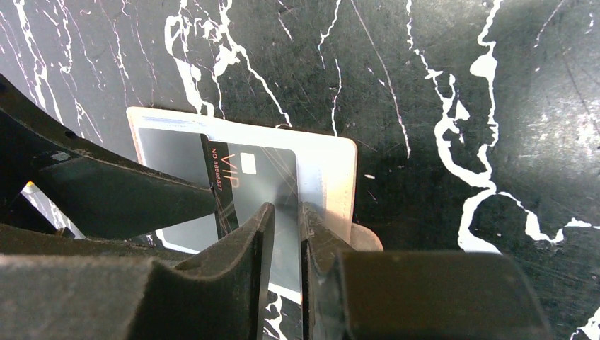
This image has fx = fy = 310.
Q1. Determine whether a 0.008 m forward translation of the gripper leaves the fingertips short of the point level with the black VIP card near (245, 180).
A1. Yes.

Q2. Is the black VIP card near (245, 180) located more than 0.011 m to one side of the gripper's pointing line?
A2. Yes.

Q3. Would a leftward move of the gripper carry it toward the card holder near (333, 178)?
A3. No.

